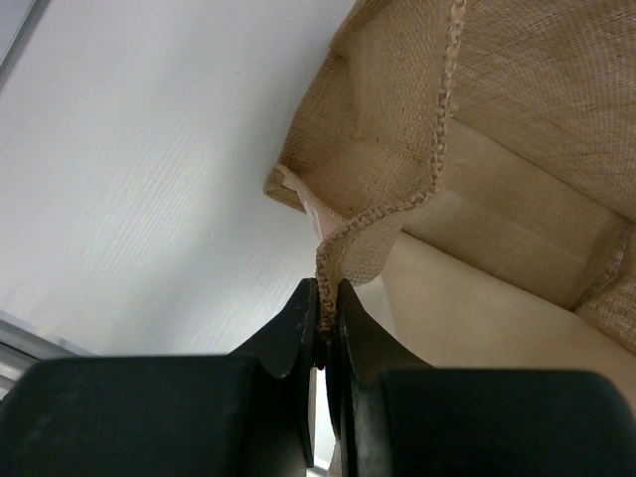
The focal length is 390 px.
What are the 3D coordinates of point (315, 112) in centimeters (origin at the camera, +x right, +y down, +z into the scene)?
(-0.6, -10.1, 31.1)

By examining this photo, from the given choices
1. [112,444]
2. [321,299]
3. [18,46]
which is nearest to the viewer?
[112,444]

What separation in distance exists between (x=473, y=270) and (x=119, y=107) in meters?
0.318

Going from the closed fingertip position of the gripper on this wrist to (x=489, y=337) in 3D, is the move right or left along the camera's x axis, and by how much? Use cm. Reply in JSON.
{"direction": "right", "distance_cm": 13.6}

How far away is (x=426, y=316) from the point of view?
311 millimetres

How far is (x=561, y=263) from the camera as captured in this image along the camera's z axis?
1.129 ft

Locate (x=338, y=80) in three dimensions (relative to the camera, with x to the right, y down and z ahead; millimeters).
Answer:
(12, -126, 307)

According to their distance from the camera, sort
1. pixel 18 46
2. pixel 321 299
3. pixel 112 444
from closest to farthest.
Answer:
pixel 112 444
pixel 321 299
pixel 18 46

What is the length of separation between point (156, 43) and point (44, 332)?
0.830ft

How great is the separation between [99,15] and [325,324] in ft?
1.035

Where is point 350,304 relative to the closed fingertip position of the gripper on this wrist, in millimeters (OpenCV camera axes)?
(7, 0, -37)

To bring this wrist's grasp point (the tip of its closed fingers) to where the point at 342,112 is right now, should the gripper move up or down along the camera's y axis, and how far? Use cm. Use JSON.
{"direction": "up", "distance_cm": 11.9}

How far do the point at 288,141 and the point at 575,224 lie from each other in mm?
262

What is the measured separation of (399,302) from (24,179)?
1.019ft

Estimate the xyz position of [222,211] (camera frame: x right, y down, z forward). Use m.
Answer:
(-0.085, -0.023, 0.326)

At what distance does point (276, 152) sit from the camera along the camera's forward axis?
324 mm

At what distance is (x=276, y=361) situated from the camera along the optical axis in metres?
0.074

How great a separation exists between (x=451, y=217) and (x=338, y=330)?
0.256 metres

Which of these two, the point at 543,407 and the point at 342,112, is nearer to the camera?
the point at 543,407

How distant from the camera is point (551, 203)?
0.337m

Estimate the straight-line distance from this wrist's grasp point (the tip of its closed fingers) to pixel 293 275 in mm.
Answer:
196

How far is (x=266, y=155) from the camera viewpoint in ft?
1.061

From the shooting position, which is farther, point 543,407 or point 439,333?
point 439,333

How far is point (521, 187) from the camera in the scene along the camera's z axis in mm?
334

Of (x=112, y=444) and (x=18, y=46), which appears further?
(x=18, y=46)

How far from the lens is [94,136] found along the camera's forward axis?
0.993 ft

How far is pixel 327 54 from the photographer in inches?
12.44
